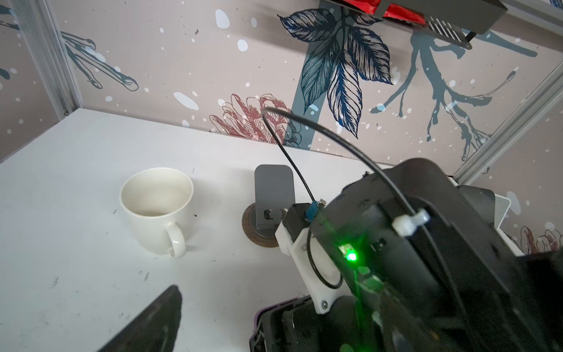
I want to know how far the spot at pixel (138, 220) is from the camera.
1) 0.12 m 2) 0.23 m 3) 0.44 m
2

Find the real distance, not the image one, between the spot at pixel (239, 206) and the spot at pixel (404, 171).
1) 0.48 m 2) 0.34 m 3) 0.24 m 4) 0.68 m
2

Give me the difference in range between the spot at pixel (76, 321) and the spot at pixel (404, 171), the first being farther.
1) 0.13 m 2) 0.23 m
1

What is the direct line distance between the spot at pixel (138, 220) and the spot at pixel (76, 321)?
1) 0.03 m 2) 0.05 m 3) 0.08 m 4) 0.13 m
4

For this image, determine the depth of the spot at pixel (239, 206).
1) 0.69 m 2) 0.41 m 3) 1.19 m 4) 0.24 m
2

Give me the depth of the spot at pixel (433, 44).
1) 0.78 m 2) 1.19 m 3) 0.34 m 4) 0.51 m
4

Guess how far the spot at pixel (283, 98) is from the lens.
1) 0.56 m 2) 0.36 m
1

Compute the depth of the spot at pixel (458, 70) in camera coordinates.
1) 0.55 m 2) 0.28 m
1

